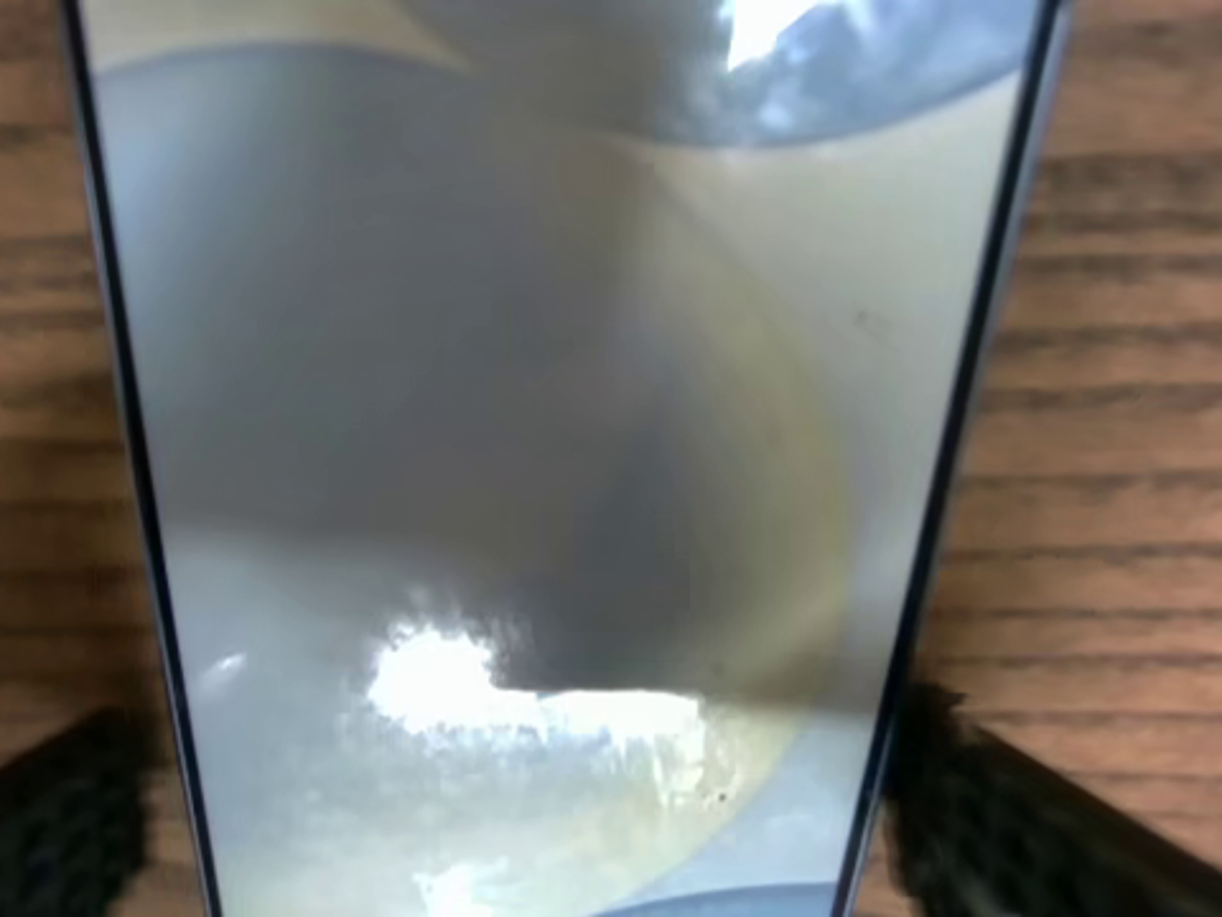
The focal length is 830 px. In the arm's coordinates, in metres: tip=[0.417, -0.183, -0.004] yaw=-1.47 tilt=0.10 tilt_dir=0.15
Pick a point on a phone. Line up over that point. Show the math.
Phone: pixel (556, 258)
Spot straight below the gripper: (485, 753)
Error right in the image ≈ 0.006 m
Error up in the image ≈ 0.056 m
Image right, in the arm's axes = (cos(yaw), sin(yaw)) = (cos(-1.47), sin(-1.47)) = (0.101, -0.995)
Image up, in the arm's axes = (-sin(yaw), cos(yaw)) = (0.995, 0.101)
Move = error right × image right + error up × image up = 0.006 × (0.101, -0.995) + 0.056 × (0.995, 0.101) = (0.056, 0.000) m
Goal = tip + move = (0.417, -0.183) + (0.056, 0.000) = (0.473, -0.183) m
Length of the move = √(0.056² + 0.000²) = 0.056 m
Already lined up (within 0.02 m)? 0.056 ≥ 0.02, so no
